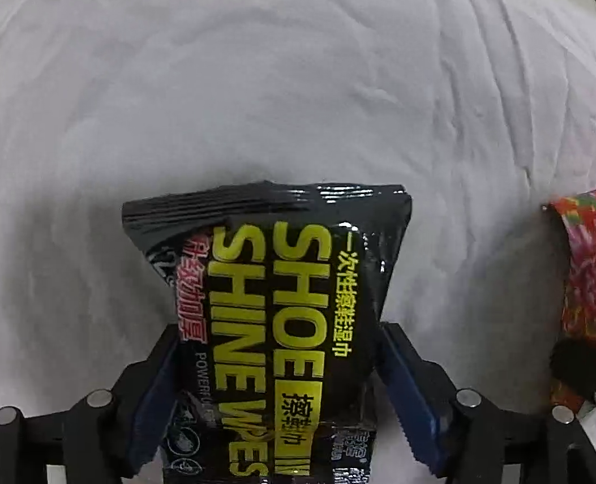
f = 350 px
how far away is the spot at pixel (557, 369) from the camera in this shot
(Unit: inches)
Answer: 4.9
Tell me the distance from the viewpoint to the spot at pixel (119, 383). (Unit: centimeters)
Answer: 7.3
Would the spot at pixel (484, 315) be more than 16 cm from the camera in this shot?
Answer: no
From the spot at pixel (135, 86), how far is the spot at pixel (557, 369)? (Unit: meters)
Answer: 0.217
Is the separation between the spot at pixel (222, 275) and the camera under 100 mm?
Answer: yes
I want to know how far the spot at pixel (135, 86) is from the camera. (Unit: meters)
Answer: 0.103
